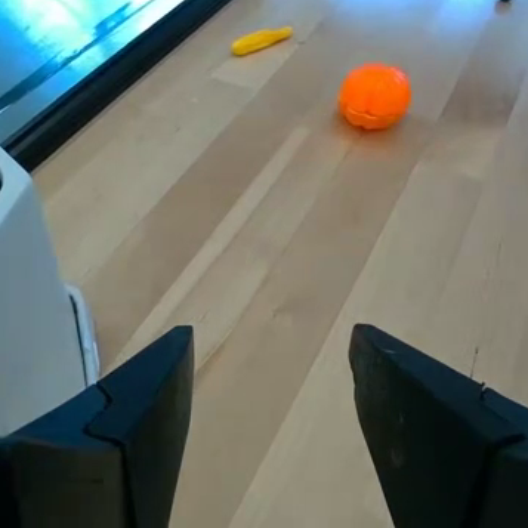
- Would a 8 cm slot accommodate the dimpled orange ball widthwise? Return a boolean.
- True
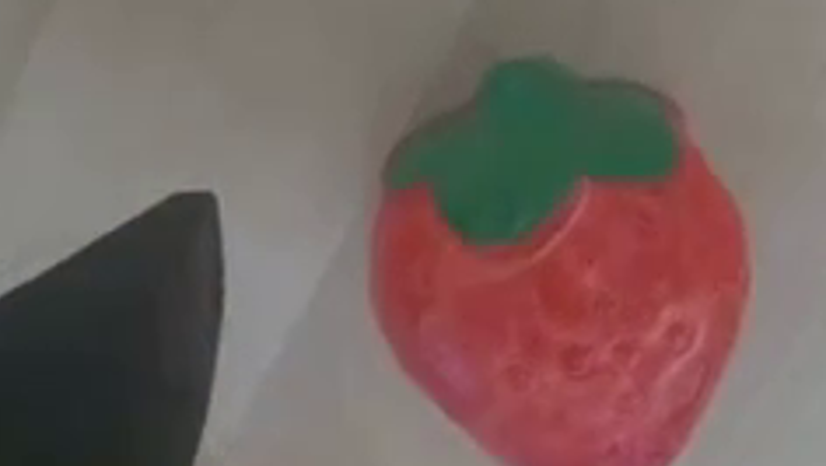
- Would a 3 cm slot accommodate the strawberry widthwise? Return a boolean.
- False
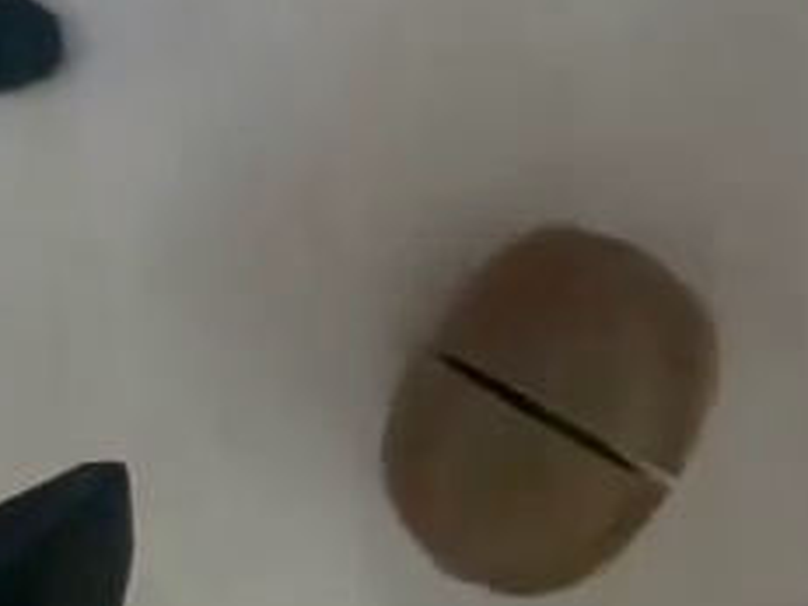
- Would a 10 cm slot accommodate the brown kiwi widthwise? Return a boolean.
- True
